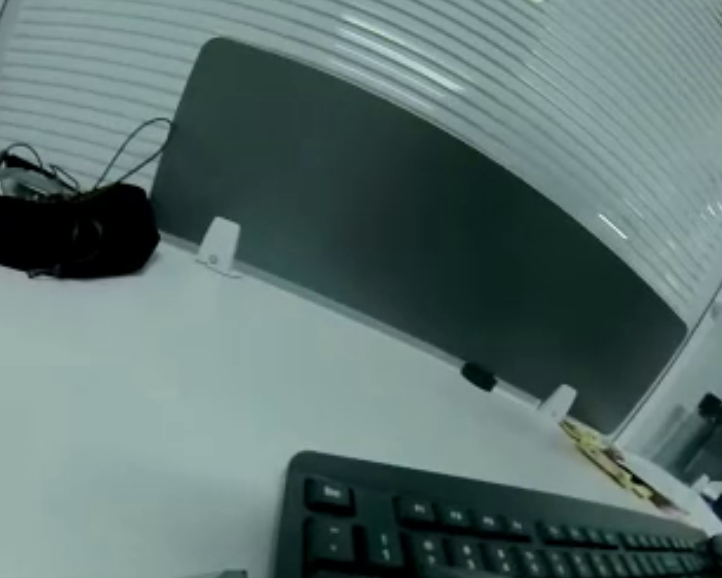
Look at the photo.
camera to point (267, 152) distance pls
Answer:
The depth is 40 centimeters.
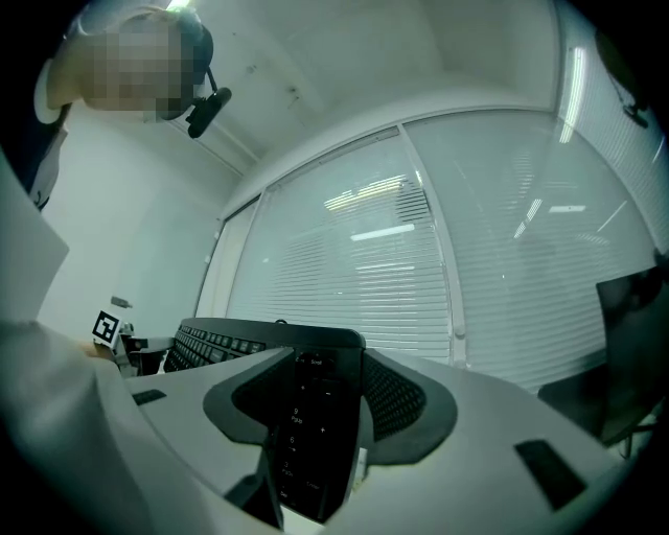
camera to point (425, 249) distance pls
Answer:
The depth is 47 centimeters.
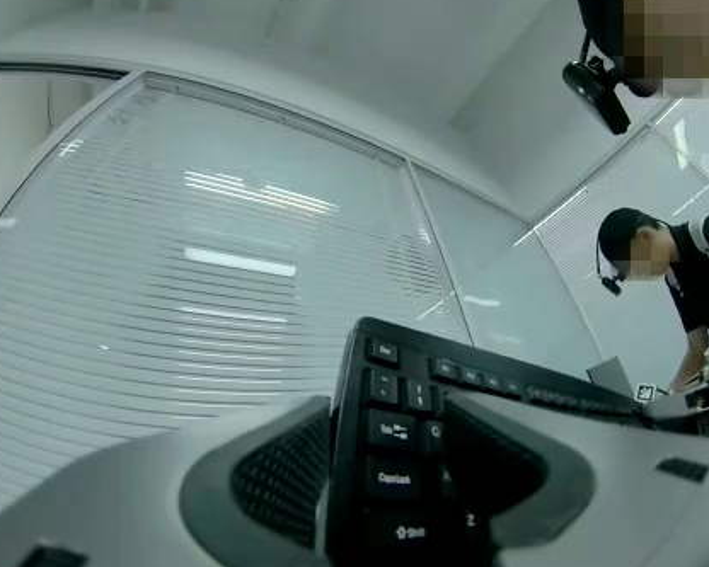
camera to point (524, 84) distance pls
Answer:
The depth is 161 centimeters.
